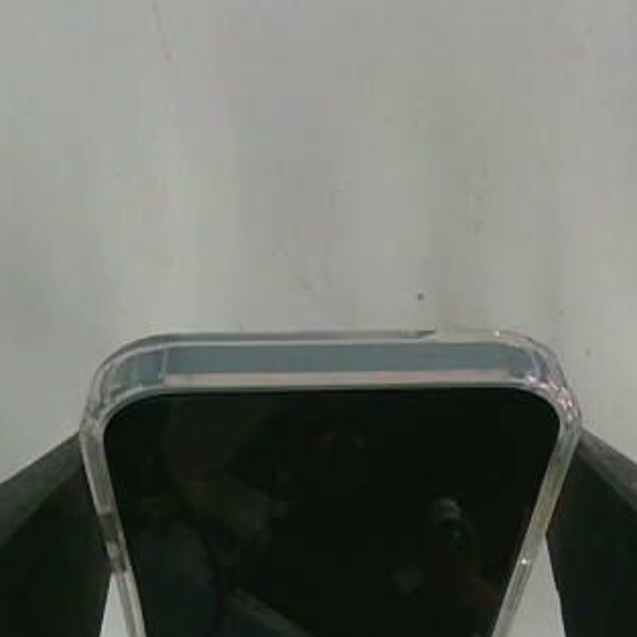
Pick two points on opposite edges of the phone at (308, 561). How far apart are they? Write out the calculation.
True span ~ 7.1 cm
Endpoints: (112, 564), (534, 559)
Apparent span = sqrt((534 - 112)**2 + (564 - 559)**2) = 422 px
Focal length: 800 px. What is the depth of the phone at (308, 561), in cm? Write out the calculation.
Distance from the camera = focal length * true span / apparent span = 800 * 7.1 / 422 = 13.5 cm
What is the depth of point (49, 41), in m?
0.284
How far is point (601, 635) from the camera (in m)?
0.111
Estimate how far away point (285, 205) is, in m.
0.347
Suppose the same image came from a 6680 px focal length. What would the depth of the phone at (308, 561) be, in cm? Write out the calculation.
Distance from the camera = focal length * true span / apparent span = 6680 * 7.1 / 422 = 112.4 cm
